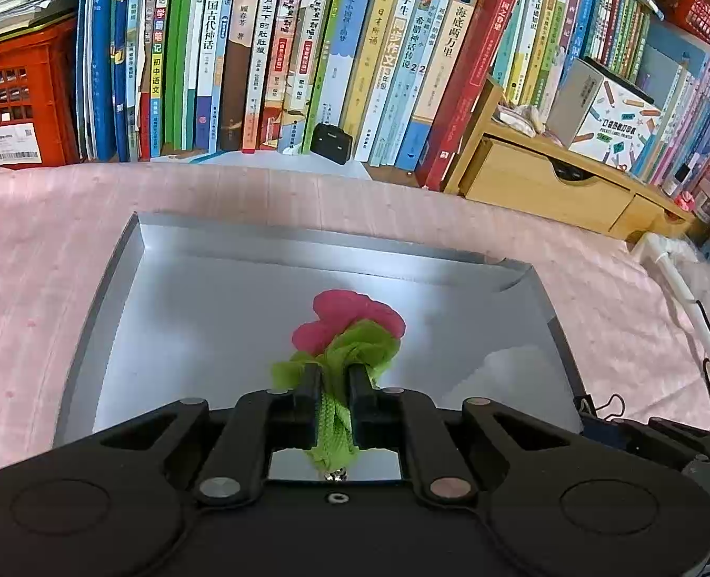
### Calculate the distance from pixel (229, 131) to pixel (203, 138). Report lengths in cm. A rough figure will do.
roughly 3 centimetres

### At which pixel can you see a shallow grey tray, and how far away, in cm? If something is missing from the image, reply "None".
(93, 316), 17 centimetres

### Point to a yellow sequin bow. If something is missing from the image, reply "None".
None

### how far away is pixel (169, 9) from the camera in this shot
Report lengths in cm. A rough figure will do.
roughly 23 centimetres

